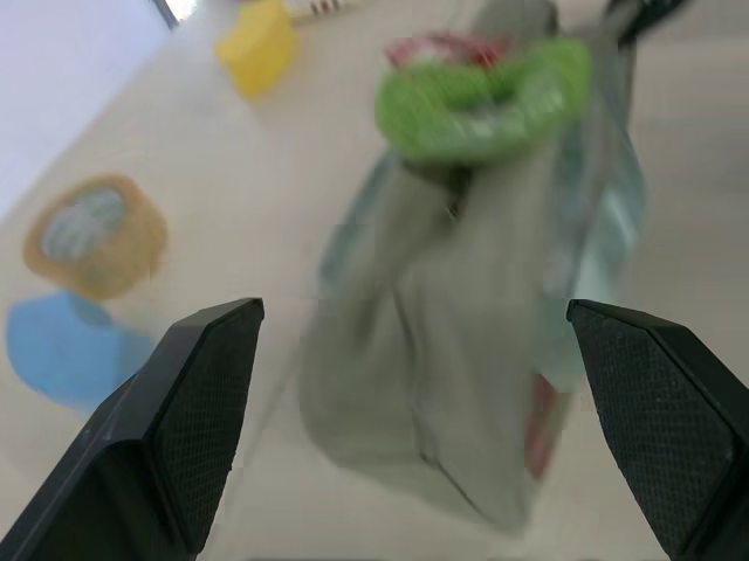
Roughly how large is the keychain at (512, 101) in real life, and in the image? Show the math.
Actual size ≈ 7.1 cm
Edges: (379, 127), (589, 87)
Apparent size = sqrt((589 - 379)^2 + (127 - 87)^2) = 214 px
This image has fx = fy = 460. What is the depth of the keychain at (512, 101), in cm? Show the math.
Depth = focal length * actual size / apparent size = 460 * 7.1 / 214 = 15.3 cm
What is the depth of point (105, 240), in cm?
36.4
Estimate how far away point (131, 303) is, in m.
0.382
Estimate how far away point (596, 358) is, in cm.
9.1
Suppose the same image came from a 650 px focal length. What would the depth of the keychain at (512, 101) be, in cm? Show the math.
Depth = focal length * actual size / apparent size = 650 * 7.1 / 214 = 21.6 cm
